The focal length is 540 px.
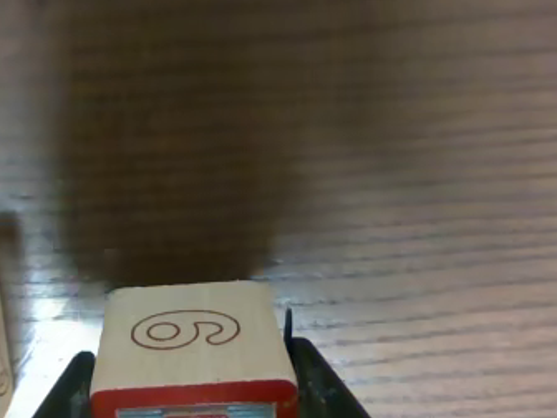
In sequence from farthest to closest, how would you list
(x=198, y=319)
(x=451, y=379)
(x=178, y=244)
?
(x=451, y=379), (x=178, y=244), (x=198, y=319)

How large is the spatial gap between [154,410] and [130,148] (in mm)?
54

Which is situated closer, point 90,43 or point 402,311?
point 90,43

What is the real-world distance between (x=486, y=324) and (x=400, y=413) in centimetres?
2.8

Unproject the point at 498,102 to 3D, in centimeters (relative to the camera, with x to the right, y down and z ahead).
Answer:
(4.4, -2.2, 11.9)

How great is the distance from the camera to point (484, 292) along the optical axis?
12.9 cm

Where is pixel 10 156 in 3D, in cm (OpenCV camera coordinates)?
(-5.4, -1.1, 10.1)

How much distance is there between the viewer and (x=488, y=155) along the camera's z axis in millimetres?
121

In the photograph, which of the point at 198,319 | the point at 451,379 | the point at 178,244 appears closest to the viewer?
the point at 198,319

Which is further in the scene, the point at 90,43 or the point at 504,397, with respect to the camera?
the point at 504,397

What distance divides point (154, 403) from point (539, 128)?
0.096 metres

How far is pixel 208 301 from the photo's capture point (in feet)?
0.321

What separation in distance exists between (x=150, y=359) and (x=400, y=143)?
0.068 meters

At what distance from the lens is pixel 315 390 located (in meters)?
0.075

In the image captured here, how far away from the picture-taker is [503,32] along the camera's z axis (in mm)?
115

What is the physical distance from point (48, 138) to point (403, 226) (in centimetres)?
7.7

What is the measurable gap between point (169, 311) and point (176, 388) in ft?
0.073

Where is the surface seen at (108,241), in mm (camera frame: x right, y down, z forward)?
(-36, 7, 110)

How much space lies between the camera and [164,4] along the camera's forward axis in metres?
0.101

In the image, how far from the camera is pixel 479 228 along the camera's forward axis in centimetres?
12.5

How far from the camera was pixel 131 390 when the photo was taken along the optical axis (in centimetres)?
7.2

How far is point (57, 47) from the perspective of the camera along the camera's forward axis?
3.88 inches
